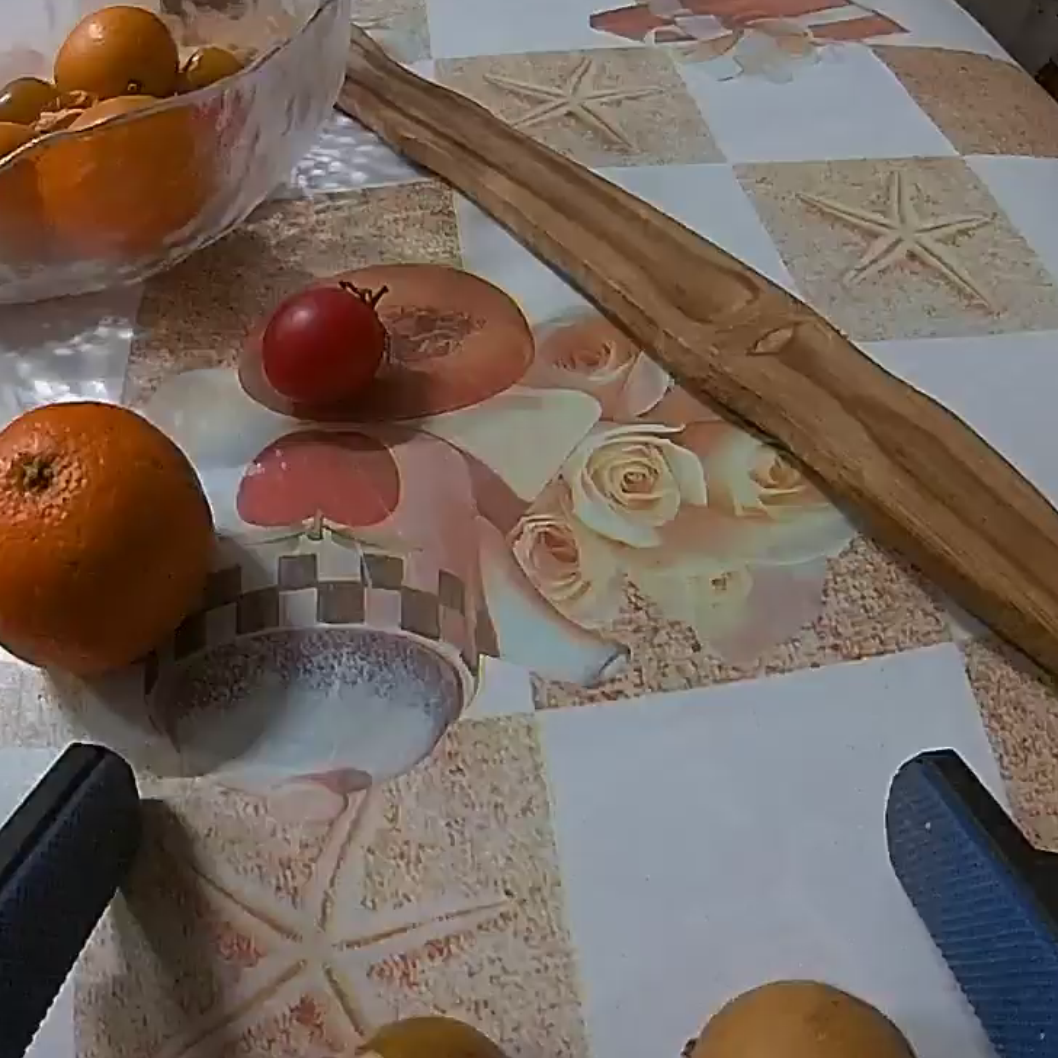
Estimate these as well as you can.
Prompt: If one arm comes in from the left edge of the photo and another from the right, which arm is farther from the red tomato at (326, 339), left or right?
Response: Right.

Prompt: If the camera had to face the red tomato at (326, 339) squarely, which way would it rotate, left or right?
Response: Left.

